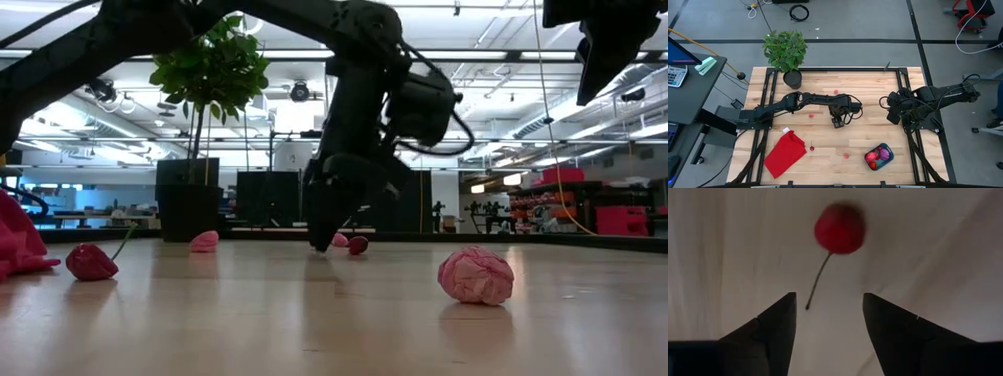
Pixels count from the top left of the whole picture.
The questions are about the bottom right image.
Wrist camera up/down from the tool axis toward the thin stem at (818, 275): up
